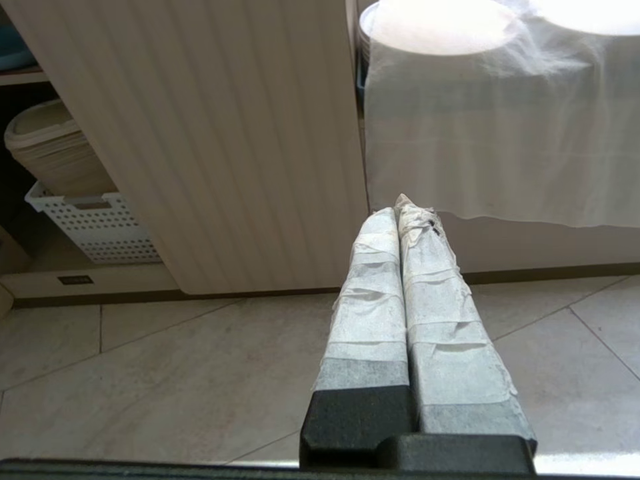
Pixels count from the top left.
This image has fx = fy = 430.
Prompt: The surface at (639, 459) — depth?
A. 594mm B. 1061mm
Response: A

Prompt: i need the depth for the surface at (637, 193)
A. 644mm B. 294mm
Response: A

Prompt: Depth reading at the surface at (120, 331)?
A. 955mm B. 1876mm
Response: A

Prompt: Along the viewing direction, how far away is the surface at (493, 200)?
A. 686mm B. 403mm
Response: A

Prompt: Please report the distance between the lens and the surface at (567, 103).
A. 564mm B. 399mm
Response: A

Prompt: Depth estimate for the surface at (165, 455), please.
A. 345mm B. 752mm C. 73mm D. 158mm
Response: B

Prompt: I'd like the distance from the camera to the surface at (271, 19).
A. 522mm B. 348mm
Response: A

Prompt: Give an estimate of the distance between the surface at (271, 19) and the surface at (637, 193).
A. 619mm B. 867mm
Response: A

